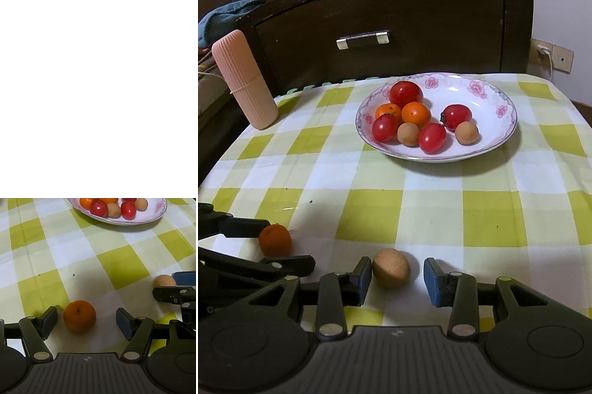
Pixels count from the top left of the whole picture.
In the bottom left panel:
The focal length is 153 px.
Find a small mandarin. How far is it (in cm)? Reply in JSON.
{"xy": [79, 316], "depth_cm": 13.8}
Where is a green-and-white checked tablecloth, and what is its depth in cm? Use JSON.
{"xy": [31, 233], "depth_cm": 22.3}
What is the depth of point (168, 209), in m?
0.26
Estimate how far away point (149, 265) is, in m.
0.20
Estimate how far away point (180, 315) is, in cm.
16.5
